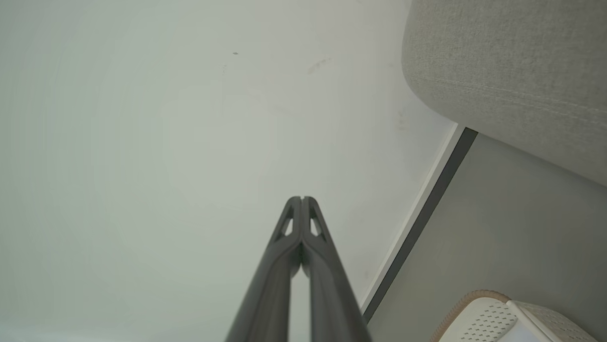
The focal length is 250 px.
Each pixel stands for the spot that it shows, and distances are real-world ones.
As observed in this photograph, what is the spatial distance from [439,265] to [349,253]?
0.248 metres

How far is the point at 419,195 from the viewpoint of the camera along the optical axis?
2.152 feet

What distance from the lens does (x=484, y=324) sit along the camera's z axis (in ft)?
1.232

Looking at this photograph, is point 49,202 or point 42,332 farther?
point 42,332

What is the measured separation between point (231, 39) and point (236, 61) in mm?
41

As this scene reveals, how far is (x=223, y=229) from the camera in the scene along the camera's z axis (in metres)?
0.657

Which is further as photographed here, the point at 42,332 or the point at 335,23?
the point at 42,332

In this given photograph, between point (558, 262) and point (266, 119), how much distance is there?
612mm

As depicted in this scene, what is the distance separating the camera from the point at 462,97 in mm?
266

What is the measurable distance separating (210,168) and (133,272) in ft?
1.425

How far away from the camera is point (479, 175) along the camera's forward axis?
58.2cm

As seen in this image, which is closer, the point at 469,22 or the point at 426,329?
the point at 469,22

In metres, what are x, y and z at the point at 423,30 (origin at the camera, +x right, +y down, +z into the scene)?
(0.153, -0.179, 0.315)

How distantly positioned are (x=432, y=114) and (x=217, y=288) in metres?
0.786

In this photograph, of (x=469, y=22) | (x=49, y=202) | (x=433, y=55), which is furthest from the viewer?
(x=49, y=202)

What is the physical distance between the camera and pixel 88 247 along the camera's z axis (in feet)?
2.123

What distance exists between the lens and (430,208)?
0.669 m

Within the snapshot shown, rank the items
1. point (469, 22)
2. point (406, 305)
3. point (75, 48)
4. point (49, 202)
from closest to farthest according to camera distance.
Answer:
1. point (469, 22)
2. point (75, 48)
3. point (49, 202)
4. point (406, 305)

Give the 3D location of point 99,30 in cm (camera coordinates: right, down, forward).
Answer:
(-39.0, -26.9, 46.1)

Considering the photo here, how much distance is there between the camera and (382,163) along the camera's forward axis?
612mm

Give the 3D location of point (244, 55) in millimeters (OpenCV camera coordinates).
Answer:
(-118, -231, 500)

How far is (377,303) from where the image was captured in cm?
81.8

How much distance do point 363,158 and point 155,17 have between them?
20.35 inches
